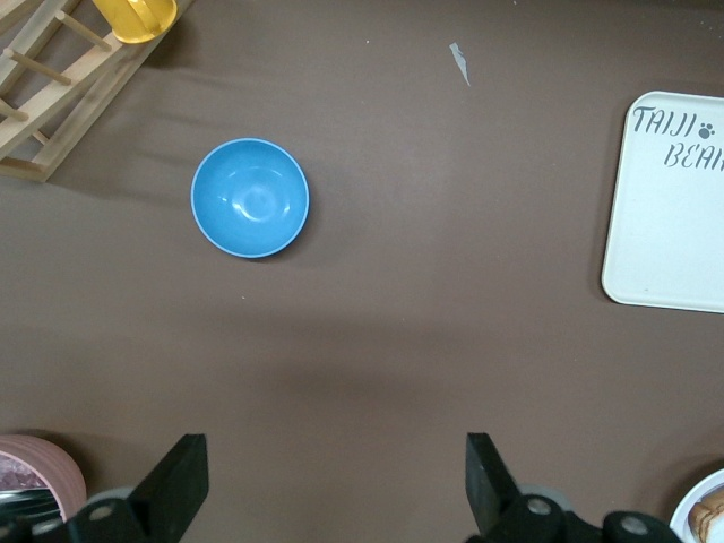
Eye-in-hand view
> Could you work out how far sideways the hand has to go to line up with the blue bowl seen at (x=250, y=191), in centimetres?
Close to 13.1 centimetres to the left.
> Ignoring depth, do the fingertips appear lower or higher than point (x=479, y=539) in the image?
In the image, the fingertips appear higher than point (x=479, y=539).
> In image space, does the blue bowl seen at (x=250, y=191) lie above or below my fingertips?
The blue bowl seen at (x=250, y=191) appears above the fingertips in the image.
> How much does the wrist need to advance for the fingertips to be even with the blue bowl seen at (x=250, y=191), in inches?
Around 15.0 inches to go.
